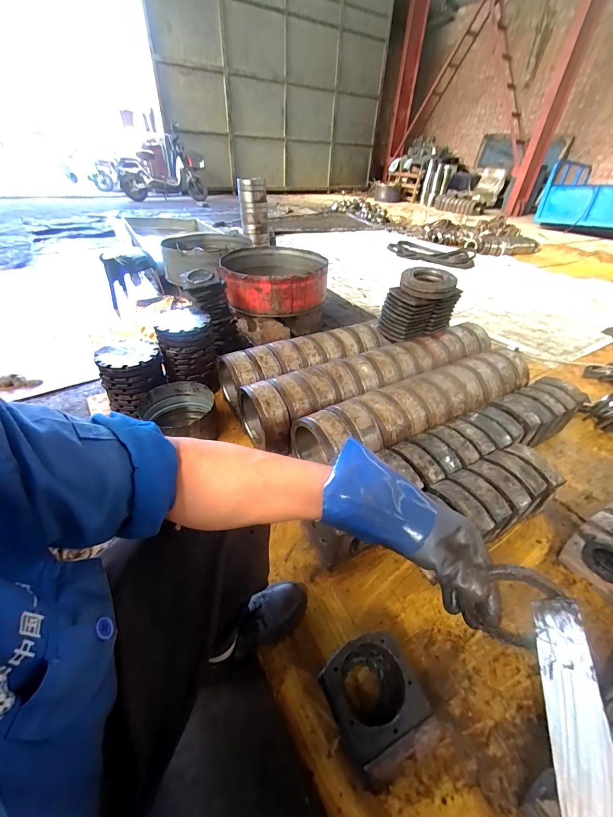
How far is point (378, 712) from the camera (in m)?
0.571
